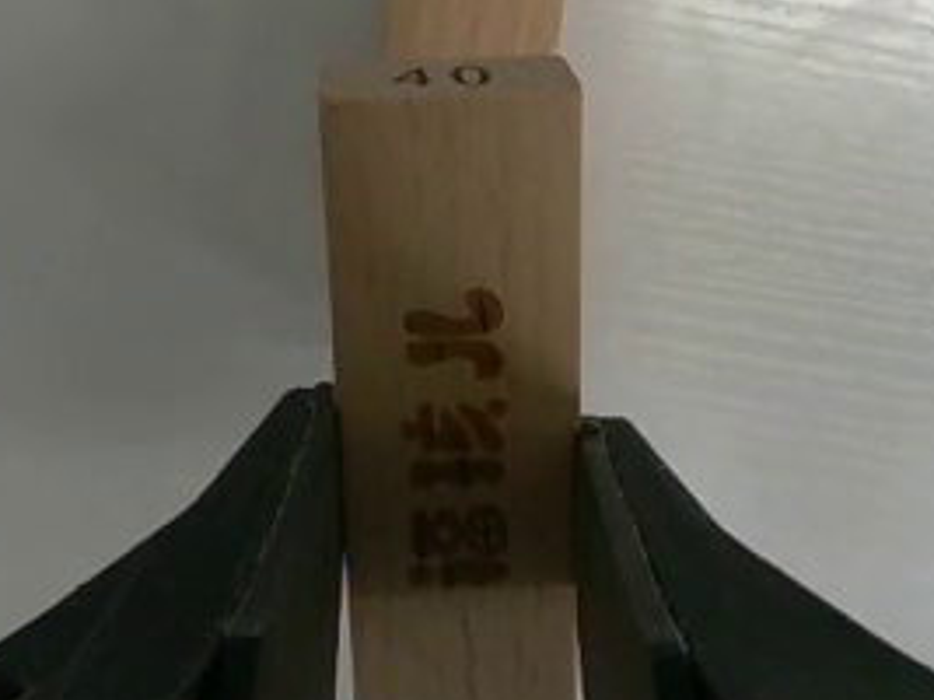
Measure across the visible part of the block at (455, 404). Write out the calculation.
Real size ≈ 2.3 cm
Edges: (341, 404), (575, 404)
Size in pixels = 575 - 341 = 234 px
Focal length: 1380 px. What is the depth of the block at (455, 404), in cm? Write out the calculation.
Distance from the camera = focal length · real size / size in pixels = 1380 · 2.3 / 234 = 13.6 cm
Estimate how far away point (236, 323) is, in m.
0.26
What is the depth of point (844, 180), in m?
0.25
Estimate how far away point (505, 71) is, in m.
0.13
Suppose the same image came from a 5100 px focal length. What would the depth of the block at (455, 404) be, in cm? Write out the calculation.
Distance from the camera = focal length · real size / size in pixels = 5100 · 2.3 / 234 = 50.1 cm
